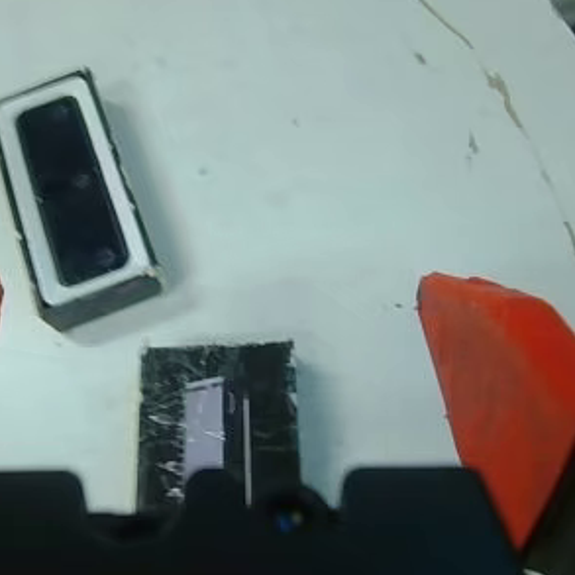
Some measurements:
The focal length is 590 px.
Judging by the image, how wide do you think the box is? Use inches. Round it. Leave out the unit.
2
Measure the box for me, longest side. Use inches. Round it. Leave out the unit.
4
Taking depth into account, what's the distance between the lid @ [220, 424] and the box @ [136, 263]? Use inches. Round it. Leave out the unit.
3
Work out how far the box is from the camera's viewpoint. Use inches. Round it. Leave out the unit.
9
